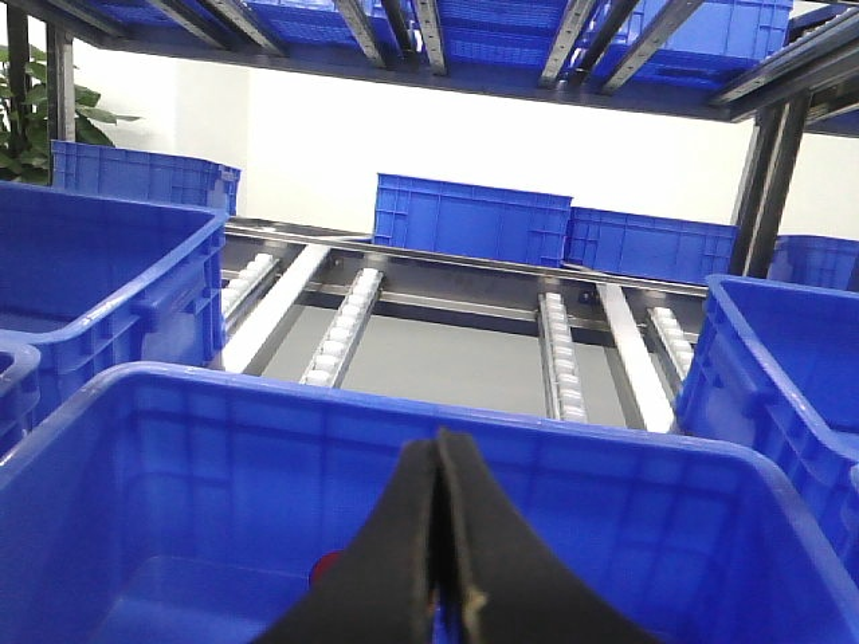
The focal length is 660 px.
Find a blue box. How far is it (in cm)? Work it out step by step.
Pixel: (502, 224)
Opposite edges: (376, 209), (565, 232)
Apparent size = √((565 − 376)² + (232 − 209)²) = 190 px
Physical size ≈ 42.4 cm
Distance from the camera = focal length × physical size ÷ apparent size = 660 × 42.4 ÷ 190 = 147.3 cm
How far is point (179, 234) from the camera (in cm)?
74.8
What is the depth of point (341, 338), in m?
0.858
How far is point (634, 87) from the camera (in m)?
1.975
